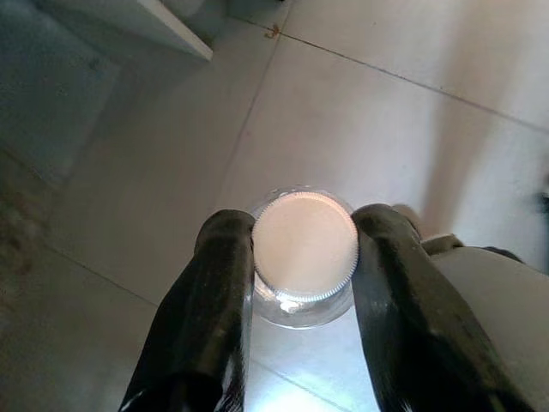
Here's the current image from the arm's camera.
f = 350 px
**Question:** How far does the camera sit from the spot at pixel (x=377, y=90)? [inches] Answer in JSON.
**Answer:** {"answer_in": 22.9}

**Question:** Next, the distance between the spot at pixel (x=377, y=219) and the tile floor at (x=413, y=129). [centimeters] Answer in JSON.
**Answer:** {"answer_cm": 54.4}

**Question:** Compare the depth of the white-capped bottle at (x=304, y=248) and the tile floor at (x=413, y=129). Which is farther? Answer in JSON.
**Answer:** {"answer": "tile floor"}

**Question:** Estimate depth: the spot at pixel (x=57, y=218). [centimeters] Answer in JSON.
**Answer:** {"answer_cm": 79.5}

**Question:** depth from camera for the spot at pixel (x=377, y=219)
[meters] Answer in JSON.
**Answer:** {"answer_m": 0.087}

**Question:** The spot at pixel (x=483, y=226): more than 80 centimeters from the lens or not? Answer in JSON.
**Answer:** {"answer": false}

